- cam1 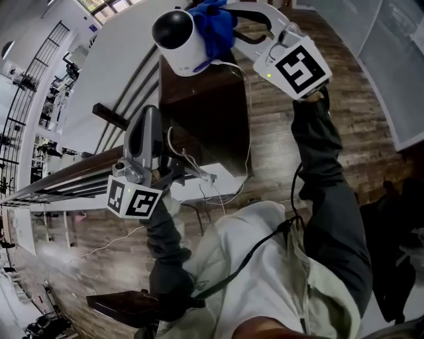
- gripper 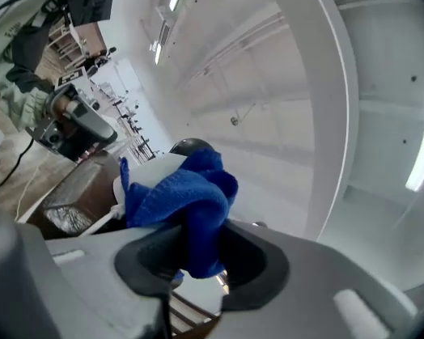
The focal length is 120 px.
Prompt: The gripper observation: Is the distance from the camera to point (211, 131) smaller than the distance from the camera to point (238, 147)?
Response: nope

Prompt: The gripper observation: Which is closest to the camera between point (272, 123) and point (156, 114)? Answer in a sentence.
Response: I'd say point (272, 123).

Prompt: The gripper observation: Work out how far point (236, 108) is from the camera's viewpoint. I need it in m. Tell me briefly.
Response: 3.10 metres or so.

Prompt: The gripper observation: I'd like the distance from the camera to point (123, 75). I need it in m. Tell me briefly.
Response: Maybe 4.57 metres.

